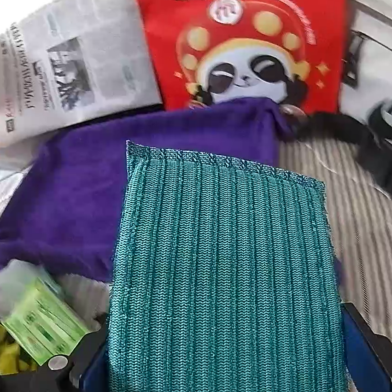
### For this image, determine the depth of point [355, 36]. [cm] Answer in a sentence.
The camera depth at point [355, 36] is 23.7 cm.

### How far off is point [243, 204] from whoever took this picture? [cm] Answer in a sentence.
Seen from the camera, point [243, 204] lies at a depth of 10.7 cm.

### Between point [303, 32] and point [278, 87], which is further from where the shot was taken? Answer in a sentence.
Comparing point [278, 87] with point [303, 32], the object at greater depth is point [278, 87].

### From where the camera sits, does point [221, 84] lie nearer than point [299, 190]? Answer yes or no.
No.

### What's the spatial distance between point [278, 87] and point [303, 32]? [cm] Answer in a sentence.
The real-world distance between point [278, 87] and point [303, 32] is approximately 7.7 cm.

